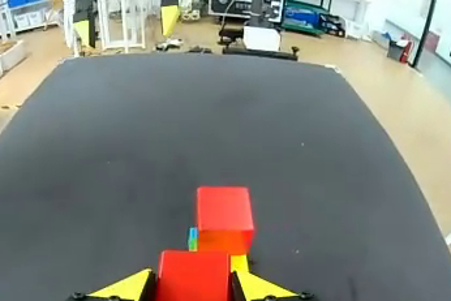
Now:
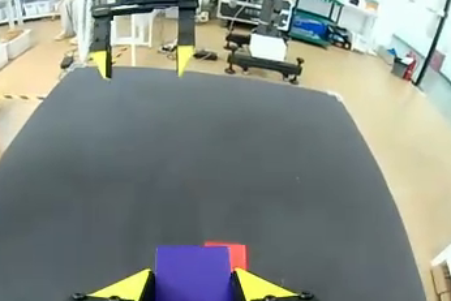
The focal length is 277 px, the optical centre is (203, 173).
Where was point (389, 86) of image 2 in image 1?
[386, 70]
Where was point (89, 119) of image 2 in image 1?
[80, 106]
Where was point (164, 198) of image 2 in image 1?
[161, 176]
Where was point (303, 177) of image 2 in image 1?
[310, 147]
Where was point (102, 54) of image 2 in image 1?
[84, 23]
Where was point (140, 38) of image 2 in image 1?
[132, 40]
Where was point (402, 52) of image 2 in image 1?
[396, 36]
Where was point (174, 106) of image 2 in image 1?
[167, 87]
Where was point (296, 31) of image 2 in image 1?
[289, 22]
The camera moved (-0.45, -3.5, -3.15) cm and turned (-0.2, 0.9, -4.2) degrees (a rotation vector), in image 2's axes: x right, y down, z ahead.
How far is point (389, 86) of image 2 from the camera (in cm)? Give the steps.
Same point in image 1: (386, 70)
Lens distortion: too large to triangulate
Depth by eye ~ 277.8 cm
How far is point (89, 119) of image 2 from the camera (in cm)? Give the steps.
Same point in image 1: (80, 106)
Lens distortion: too large to triangulate
Depth by eye ~ 46.6 cm
